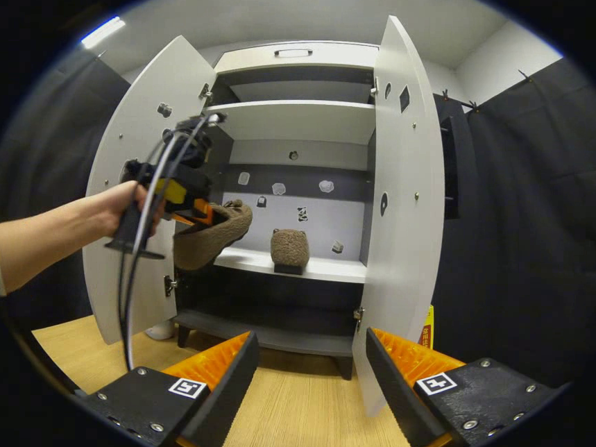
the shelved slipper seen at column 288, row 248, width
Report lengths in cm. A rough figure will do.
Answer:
About 7 centimetres
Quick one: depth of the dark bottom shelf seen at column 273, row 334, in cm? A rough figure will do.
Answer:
About 46 centimetres
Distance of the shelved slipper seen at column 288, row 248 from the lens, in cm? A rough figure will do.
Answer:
About 40 centimetres
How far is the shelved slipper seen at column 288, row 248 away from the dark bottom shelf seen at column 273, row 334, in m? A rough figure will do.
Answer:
About 0.25 metres
